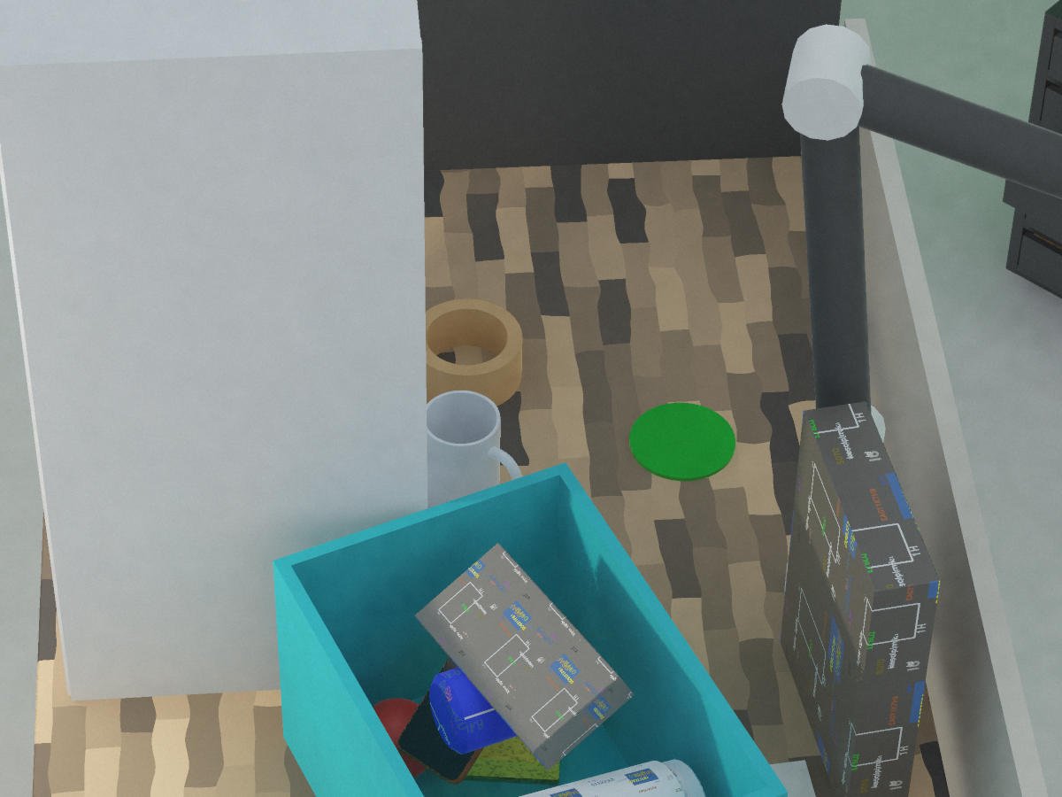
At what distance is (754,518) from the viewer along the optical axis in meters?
3.00

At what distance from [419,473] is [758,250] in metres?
0.69

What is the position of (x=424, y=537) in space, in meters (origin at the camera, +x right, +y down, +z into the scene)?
(-0.087, 0.112, 2.704)

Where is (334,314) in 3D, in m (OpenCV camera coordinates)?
(-0.150, -0.064, 2.547)

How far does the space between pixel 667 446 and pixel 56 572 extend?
620mm

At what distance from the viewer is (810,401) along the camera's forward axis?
310.7 cm

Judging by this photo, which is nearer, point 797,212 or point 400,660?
point 400,660

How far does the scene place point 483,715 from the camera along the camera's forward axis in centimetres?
261.5

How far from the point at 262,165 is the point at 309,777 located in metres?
0.59

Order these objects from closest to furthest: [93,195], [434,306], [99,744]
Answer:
[93,195]
[99,744]
[434,306]

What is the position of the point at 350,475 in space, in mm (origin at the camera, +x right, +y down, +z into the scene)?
(-145, 62, 2672)

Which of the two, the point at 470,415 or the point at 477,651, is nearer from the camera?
the point at 477,651

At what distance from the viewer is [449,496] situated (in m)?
2.96

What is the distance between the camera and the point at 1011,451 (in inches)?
169.35

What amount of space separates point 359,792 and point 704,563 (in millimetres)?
472

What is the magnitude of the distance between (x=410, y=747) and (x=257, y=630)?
0.579 ft

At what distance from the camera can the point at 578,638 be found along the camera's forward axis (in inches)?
102.40

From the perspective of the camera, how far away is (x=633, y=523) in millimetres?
2993

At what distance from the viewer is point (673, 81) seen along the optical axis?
10.747 feet

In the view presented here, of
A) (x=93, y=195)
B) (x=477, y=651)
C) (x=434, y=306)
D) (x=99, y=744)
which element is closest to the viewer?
(x=93, y=195)

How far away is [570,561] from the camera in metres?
2.77

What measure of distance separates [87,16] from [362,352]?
356mm
